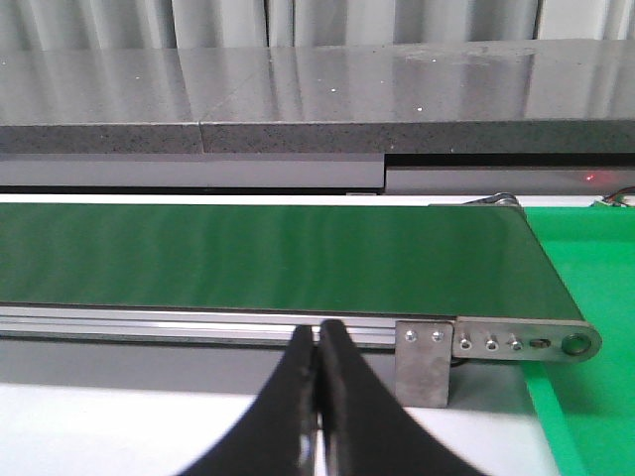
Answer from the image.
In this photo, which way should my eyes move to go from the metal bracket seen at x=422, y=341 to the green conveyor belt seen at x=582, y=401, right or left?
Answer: Right.
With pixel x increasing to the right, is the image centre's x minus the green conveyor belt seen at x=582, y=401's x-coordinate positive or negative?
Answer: Negative.
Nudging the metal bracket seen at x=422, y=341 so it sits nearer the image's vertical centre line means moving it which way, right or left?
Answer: Left.
